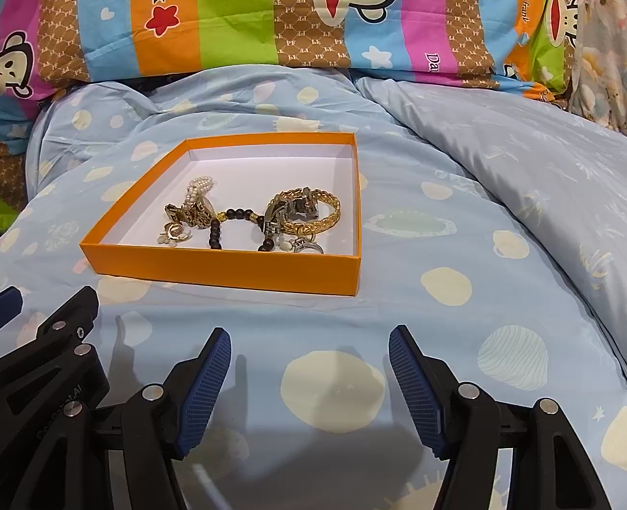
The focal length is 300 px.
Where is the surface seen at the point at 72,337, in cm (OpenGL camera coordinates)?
(-10.2, -3.5, -9.1)

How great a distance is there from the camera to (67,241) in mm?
231

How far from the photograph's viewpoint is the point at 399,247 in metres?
0.20

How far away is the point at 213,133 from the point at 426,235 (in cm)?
32.3

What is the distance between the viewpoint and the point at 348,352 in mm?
143

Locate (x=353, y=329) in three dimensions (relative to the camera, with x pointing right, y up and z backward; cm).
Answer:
(2.1, -3.9, -15.3)

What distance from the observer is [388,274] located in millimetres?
185

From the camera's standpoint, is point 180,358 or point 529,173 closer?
point 180,358

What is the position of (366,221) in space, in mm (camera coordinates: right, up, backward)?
(41, 26, -230)

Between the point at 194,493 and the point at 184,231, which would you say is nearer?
the point at 194,493

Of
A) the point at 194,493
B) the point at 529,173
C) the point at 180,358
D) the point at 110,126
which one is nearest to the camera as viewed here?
the point at 194,493

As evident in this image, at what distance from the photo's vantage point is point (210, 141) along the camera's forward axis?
1.055 feet

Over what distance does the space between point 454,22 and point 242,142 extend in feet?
2.05

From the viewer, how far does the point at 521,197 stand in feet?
0.71

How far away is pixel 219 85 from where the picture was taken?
0.47 metres

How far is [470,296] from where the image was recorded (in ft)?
0.55

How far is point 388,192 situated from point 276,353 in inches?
7.17

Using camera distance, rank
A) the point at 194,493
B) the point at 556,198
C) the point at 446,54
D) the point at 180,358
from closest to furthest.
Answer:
the point at 194,493
the point at 180,358
the point at 556,198
the point at 446,54

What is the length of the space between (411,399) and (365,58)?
62.0 centimetres

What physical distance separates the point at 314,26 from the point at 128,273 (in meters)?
0.56

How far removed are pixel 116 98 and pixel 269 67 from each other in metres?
0.33

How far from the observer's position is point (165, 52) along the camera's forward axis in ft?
1.38

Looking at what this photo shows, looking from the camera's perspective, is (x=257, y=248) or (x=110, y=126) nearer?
(x=257, y=248)
